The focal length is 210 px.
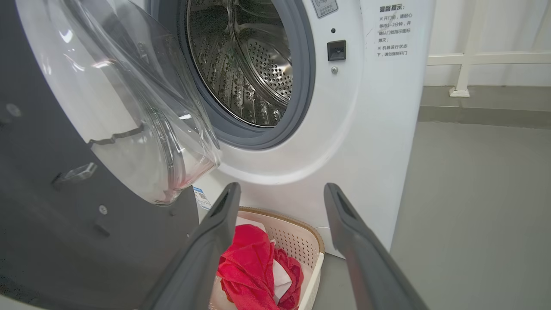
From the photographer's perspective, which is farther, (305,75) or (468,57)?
(468,57)

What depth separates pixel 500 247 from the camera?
0.44 meters

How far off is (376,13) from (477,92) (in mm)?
986

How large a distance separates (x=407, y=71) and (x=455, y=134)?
77.0 centimetres

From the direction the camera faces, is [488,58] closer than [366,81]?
No

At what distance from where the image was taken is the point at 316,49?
0.27 metres

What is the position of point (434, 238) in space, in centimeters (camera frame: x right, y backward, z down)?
(39.3, -49.9, 20.6)

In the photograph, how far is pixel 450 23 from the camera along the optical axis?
0.77m

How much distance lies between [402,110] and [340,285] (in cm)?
40.2

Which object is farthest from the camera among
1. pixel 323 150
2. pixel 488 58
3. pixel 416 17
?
pixel 488 58

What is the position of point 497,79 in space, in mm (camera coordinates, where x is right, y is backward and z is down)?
(945, -834, -317)

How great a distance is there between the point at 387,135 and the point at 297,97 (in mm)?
135

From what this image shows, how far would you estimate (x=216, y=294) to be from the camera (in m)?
0.48

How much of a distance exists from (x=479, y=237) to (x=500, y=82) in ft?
2.55

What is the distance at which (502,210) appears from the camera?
0.51 meters

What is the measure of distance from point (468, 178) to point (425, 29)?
64.3cm

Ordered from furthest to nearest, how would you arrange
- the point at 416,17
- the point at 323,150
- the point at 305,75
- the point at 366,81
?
the point at 323,150 → the point at 305,75 → the point at 366,81 → the point at 416,17

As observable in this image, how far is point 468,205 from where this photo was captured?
0.55 metres

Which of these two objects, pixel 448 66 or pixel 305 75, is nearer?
pixel 305 75

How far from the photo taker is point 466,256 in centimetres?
44.9

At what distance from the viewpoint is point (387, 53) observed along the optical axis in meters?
0.22

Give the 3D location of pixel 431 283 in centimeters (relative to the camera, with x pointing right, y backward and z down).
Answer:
(32.9, -42.2, 27.0)

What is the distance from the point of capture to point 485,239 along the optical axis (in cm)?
46.7
